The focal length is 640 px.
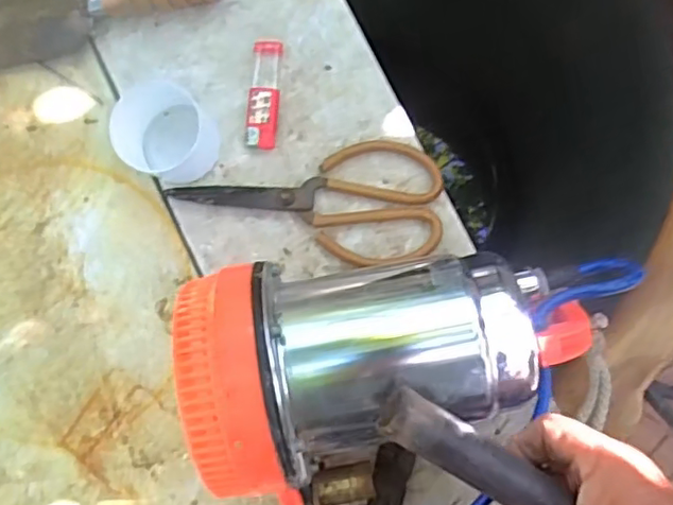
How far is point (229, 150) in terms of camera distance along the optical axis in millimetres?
501

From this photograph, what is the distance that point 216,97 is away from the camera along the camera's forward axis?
50.5cm

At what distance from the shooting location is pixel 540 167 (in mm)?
1018

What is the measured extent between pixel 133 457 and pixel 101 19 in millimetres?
350

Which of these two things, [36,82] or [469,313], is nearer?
[469,313]

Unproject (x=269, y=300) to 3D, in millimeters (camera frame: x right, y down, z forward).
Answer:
(-39, 28, 369)

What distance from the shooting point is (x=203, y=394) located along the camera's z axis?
34.3 centimetres

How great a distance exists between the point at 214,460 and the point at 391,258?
19.9 centimetres

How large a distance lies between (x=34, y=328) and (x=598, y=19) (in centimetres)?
76.3

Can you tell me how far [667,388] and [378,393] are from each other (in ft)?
3.039

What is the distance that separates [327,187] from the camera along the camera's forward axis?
0.480m

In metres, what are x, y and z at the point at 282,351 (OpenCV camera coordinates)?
(-0.030, 0.056, 0.357)

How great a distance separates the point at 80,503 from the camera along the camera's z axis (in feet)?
1.616

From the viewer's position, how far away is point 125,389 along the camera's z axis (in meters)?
0.494

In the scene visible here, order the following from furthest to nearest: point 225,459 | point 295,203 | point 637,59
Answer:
1. point 637,59
2. point 295,203
3. point 225,459

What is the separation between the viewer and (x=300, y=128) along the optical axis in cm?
49.6

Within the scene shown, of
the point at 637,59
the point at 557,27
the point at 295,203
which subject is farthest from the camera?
the point at 557,27

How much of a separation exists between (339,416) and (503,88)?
31.48 inches

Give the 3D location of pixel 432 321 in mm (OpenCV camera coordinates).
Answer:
(55, 40, 363)

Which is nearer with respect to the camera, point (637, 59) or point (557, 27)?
point (637, 59)

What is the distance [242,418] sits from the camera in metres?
0.340

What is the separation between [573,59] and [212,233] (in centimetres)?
65.4

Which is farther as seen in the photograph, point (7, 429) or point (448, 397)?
point (7, 429)
